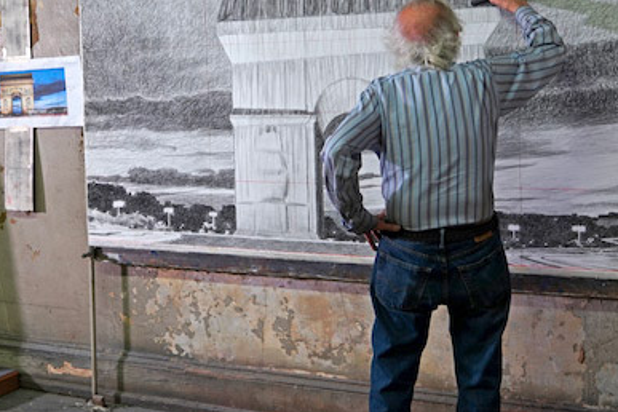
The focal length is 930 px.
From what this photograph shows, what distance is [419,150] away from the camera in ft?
8.60

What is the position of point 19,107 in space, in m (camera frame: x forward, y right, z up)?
(3.98, -1.26, 0.43)

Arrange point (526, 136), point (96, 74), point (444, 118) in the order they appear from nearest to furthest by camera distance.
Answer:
point (444, 118) < point (526, 136) < point (96, 74)

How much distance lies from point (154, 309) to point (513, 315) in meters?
1.43

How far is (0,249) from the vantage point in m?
4.09

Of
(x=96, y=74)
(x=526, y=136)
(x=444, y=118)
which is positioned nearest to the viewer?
(x=444, y=118)

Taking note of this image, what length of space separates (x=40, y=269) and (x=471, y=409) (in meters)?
2.12

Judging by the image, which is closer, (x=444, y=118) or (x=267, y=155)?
(x=444, y=118)

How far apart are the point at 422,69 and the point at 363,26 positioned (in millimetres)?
709

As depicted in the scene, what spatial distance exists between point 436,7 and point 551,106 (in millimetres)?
659

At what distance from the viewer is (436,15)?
8.71 feet

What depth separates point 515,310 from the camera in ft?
10.7

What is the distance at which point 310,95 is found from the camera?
3.40 metres

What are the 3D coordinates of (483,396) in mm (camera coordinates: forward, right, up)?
(2712, 491, -542)

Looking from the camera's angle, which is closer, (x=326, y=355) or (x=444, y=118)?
(x=444, y=118)

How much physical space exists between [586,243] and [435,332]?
621 mm

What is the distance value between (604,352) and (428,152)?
1.05 meters

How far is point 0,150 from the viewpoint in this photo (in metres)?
4.06

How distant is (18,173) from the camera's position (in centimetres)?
400

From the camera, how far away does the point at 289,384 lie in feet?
11.6

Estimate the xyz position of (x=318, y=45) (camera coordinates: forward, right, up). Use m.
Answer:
(3.37, 0.03, 0.58)

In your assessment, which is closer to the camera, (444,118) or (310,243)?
(444,118)

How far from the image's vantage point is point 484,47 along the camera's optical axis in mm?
3186
